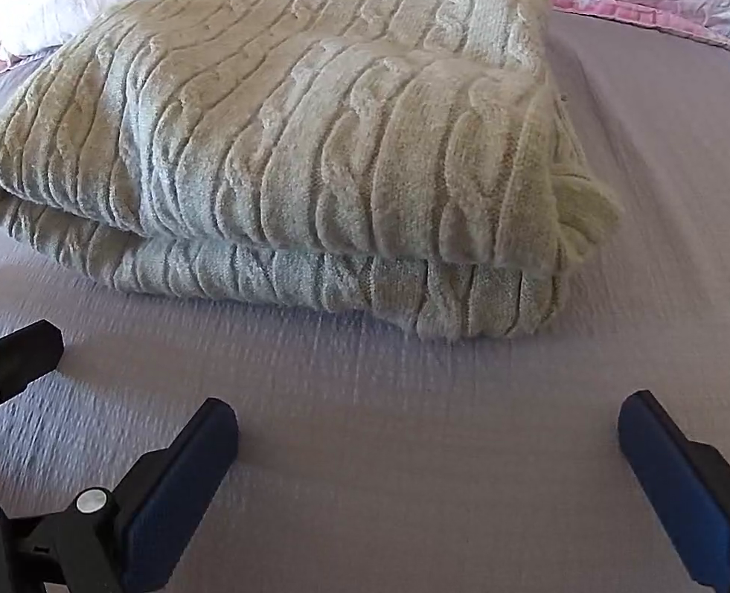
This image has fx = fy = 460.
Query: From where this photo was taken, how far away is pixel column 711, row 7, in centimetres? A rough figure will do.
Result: 18 cm
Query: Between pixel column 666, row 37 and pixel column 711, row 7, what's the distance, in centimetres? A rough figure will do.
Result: 4 cm
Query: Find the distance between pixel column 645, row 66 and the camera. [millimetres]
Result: 192 mm
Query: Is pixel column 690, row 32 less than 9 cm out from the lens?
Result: no
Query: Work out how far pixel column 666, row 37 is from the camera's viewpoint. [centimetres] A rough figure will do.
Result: 21 cm
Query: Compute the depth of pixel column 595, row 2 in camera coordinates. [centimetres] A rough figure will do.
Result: 22 cm
